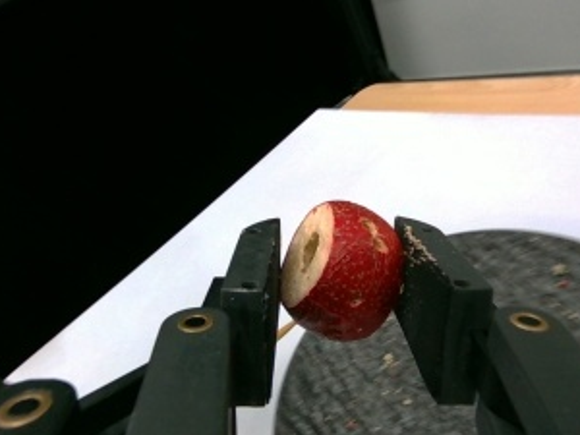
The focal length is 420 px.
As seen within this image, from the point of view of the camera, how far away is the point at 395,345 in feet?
0.80

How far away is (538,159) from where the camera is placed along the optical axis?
0.31m

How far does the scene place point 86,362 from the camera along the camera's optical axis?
40.6 centimetres

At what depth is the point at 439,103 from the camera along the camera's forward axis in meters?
0.45

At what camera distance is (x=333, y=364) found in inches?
9.87

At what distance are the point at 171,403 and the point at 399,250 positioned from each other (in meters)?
0.06

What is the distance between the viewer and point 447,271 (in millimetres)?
74

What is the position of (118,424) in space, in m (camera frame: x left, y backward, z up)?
(0.025, -0.062, -0.030)

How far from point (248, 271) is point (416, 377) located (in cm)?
18.3

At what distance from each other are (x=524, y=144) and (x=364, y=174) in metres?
0.14

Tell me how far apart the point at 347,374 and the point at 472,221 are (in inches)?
5.69

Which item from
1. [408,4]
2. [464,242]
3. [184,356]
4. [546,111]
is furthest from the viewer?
[408,4]

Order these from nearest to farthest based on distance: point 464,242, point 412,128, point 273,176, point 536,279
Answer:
1. point 536,279
2. point 464,242
3. point 412,128
4. point 273,176

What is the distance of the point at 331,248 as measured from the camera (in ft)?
0.27

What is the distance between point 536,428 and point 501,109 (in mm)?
409

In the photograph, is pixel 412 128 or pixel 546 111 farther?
pixel 412 128

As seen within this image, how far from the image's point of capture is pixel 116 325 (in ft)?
1.41

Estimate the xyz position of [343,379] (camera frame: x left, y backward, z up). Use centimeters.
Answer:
(-3.1, -24.3, -9.4)

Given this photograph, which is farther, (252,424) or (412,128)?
(412,128)

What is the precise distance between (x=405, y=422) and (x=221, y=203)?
0.36 m

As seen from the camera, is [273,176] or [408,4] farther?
[408,4]

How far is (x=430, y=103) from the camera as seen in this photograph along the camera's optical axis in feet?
1.51

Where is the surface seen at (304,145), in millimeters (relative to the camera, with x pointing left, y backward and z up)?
(-19, -530, 90)
